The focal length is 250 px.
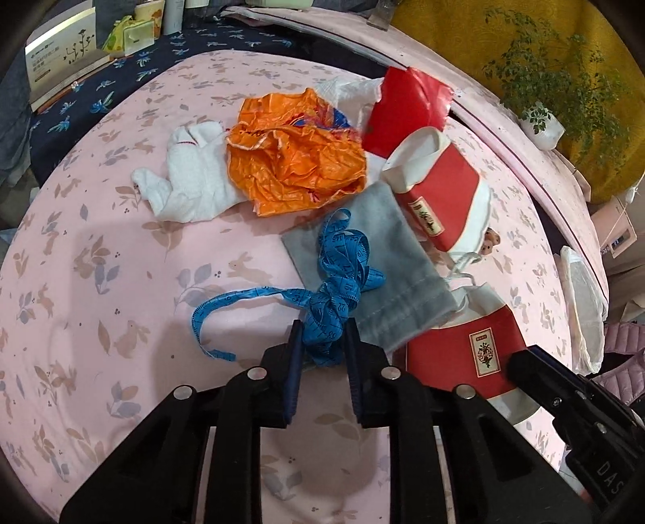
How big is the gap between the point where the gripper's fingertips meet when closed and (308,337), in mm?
21

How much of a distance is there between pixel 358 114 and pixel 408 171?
0.085 m

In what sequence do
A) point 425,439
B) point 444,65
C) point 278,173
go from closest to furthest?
point 425,439
point 278,173
point 444,65

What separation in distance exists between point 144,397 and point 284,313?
0.097 meters

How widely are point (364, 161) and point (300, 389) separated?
13.7cm

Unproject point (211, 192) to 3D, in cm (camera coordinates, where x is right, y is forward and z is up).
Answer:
(-7.1, 14.2, 4.4)

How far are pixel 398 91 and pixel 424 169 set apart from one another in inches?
3.07

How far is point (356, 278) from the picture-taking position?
0.437ft

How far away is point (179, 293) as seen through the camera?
0.124 m

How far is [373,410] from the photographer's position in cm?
6.5

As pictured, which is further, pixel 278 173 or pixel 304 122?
pixel 304 122

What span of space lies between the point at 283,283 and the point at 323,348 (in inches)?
1.84

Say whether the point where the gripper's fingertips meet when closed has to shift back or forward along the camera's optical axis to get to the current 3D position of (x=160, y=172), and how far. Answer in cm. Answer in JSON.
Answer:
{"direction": "forward", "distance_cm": 2.5}

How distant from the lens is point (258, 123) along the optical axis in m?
0.171

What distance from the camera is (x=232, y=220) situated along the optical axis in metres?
0.153

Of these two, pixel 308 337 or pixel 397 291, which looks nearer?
pixel 308 337

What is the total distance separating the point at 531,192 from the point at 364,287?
473 mm

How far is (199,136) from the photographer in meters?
0.157

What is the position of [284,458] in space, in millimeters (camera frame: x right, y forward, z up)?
(-21, 99, -104)

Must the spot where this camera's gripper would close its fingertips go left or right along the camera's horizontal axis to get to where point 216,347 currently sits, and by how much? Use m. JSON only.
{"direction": "left", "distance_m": 0.056}

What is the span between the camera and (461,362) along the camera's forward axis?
114 millimetres

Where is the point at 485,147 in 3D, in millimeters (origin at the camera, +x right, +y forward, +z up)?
(302, 355, 213)

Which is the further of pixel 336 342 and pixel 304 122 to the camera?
pixel 304 122

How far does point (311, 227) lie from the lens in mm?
151

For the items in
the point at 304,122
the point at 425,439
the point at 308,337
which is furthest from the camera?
the point at 304,122

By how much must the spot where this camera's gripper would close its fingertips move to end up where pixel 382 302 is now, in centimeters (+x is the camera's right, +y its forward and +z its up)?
(3.4, 0.7, 1.1)

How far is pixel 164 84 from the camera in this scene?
8.61 inches
